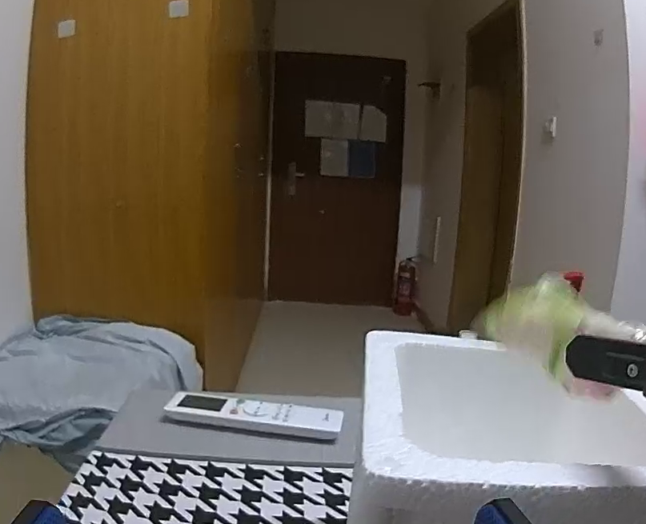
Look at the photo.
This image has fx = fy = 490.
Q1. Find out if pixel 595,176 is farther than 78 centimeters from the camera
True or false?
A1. true

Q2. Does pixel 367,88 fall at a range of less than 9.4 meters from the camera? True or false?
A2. true

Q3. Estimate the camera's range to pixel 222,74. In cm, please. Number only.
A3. 160.3

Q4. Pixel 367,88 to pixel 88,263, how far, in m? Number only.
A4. 3.008

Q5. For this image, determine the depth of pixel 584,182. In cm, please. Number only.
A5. 158.7

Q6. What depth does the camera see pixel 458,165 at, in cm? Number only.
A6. 300.8

